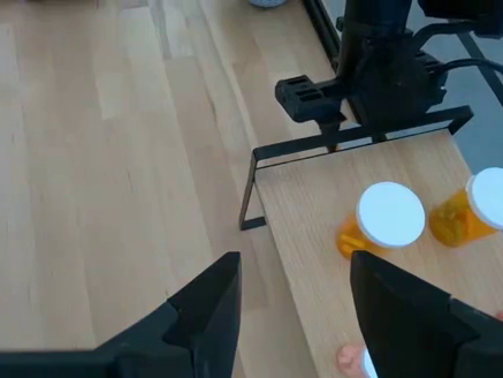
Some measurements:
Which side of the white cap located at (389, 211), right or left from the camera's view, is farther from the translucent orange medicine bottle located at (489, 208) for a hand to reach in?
left
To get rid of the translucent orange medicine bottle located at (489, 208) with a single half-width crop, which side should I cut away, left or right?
right
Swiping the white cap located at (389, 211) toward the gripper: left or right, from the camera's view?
left
